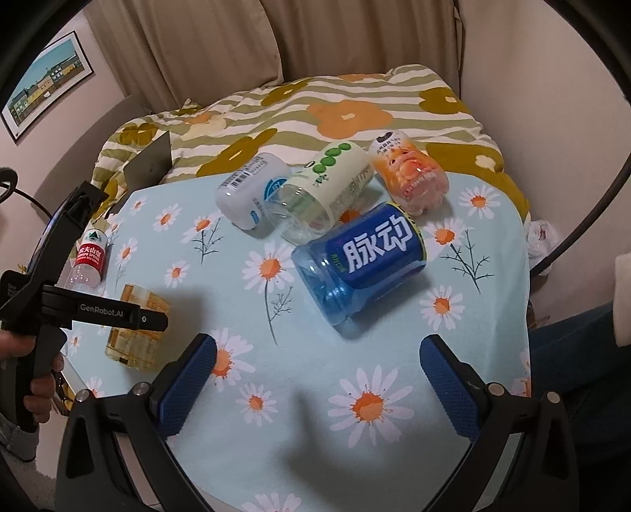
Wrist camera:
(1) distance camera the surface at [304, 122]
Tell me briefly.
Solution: About 0.678m.
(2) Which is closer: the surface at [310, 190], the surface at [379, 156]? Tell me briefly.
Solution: The surface at [310, 190], I think.
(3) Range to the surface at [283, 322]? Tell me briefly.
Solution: Somewhere near 0.205m.
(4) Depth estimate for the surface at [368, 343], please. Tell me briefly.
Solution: 0.182m, roughly.
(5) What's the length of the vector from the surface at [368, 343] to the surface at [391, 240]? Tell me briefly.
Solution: About 0.082m.
